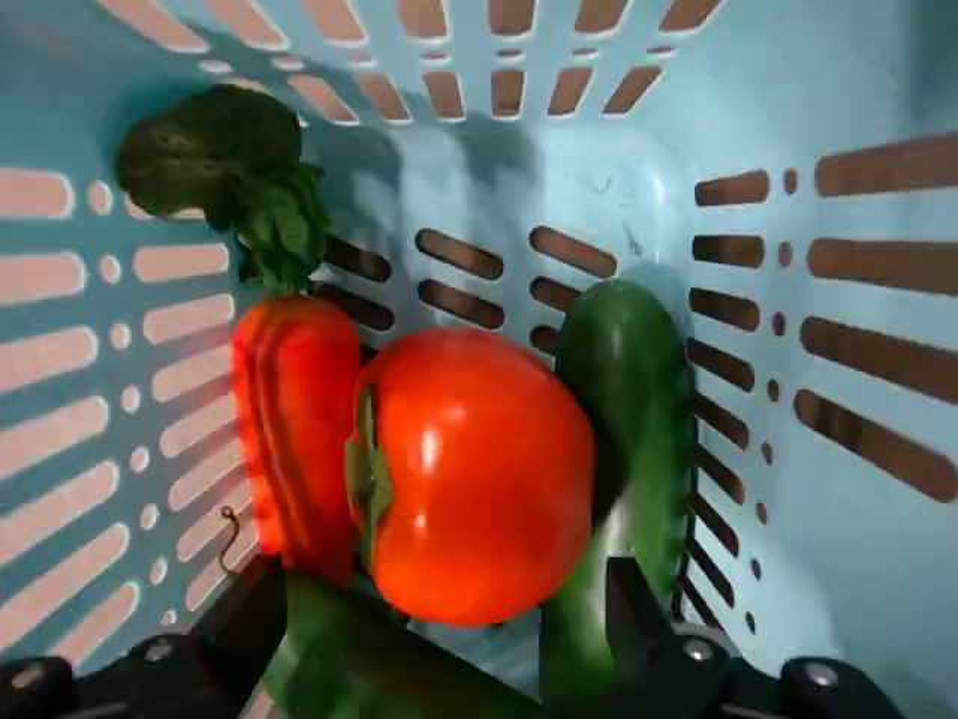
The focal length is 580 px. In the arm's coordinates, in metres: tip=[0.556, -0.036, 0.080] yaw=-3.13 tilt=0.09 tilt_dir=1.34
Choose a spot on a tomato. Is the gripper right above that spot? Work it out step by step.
Tomato: pixel (476, 472)
Spot straight below the gripper: (449, 565)
Offset right in the picture: about 0.008 m
Offset up in the picture: about 0.027 m
Picture right, in the arm's axes = (cos(yaw), sin(yaw)) = (cos(-3.13), sin(-3.13)) = (-1.000, -0.012)
Picture up, in the arm's axes = (-sin(yaw), cos(yaw)) = (0.012, -1.000)
Move = offset right * picture right + offset up * picture up = 0.008 * (-1.000, -0.012) + 0.027 * (0.012, -1.000) = (-0.008, -0.027) m
Goal = tip + move = (0.556, -0.036) + (-0.008, -0.027) = (0.548, -0.063) m
Length of the move = sqrt((-0.008)^2 + (-0.027)^2) = 0.028 m
Lined up (within 0.02 m)? 0.028 >= 0.02, so no
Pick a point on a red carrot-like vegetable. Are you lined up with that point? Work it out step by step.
Red carrot-like vegetable: pixel (295, 435)
Spot straight below the gripper: (449, 565)
Offset right in the picture: about -0.052 m
Offset up in the picture: about 0.025 m
Picture right, in the arm's axes = (cos(yaw), sin(yaw)) = (cos(-3.13), sin(-3.13)) = (-1.000, -0.012)
Picture up, in the arm's axes = (-sin(yaw), cos(yaw)) = (0.012, -1.000)
Move = offset right * picture right + offset up * picture up = -0.052 * (-1.000, -0.012) + 0.025 * (0.012, -1.000) = (0.052, -0.024) m
Goal = tip + move = (0.556, -0.036) + (0.052, -0.024) = (0.608, -0.060) m
Length of the move = sqrt(0.052^2 + (-0.024)^2) = 0.057 m
Lined up (within 0.02 m)? 0.057 >= 0.02, so no
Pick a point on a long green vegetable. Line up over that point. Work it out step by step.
Long green vegetable: pixel (626, 448)
Spot straight below the gripper: (449, 565)
Offset right in the picture: about 0.053 m
Offset up in the picture: about 0.020 m
Picture right, in the arm's axes = (cos(yaw), sin(yaw)) = (cos(-3.13), sin(-3.13)) = (-1.000, -0.012)
Picture up, in the arm's axes = (-sin(yaw), cos(yaw)) = (0.012, -1.000)
Move = offset right * picture right + offset up * picture up = 0.053 * (-1.000, -0.012) + 0.020 * (0.012, -1.000) = (-0.053, -0.021) m
Goal = tip + move = (0.556, -0.036) + (-0.053, -0.021) = (0.503, -0.057) m
Length of the move = sqrt((-0.053)^2 + (-0.021)^2) = 0.057 m
Lined up to begin with (within 0.02 m)? 0.057 >= 0.02, so no
